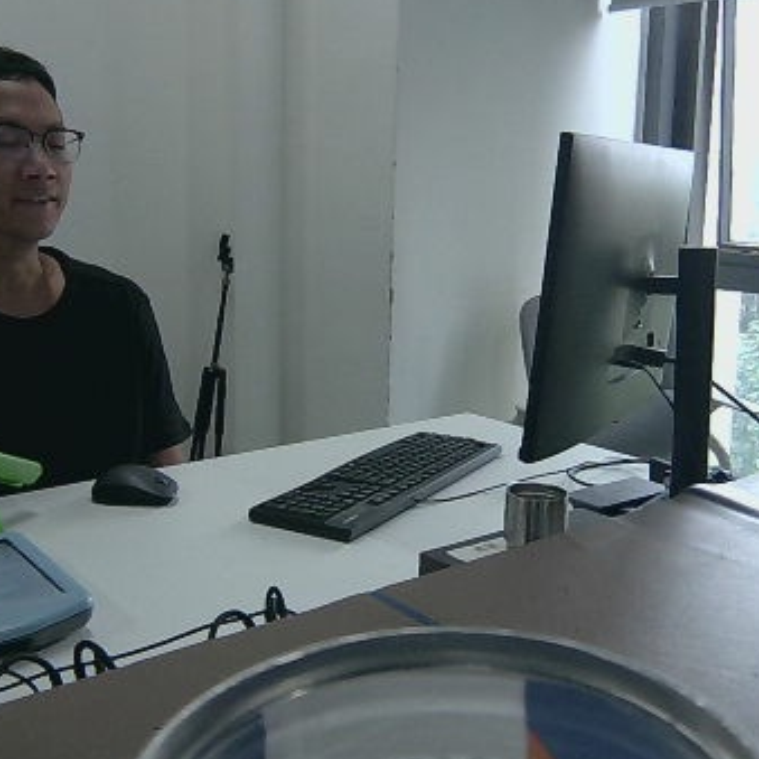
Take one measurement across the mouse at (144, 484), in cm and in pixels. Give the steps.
Real size ≈ 10.0 cm
Edge pixels: (95, 484), (177, 484)
Size in the image = 177 - 95 = 82 px
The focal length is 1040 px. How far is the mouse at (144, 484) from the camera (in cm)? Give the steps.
Distance from the camera = focal length × real size / size in the image = 1040 × 10.0 / 82 = 126.8 cm
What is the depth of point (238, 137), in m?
2.66
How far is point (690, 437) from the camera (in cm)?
114.9
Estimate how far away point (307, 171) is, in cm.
258.3
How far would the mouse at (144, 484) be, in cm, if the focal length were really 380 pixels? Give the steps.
Distance from the camera = focal length × real size / size in the image = 380 × 10.0 / 82 = 46.3 cm
